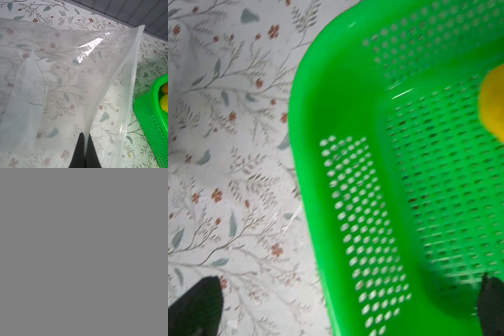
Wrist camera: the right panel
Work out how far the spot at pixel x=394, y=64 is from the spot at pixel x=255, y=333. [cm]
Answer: about 30.5cm
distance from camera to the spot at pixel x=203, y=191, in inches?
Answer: about 14.4in
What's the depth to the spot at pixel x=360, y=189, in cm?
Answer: about 22.3cm
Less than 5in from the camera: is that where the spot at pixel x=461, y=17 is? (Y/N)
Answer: N
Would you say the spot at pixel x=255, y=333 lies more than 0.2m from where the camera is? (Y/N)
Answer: Y
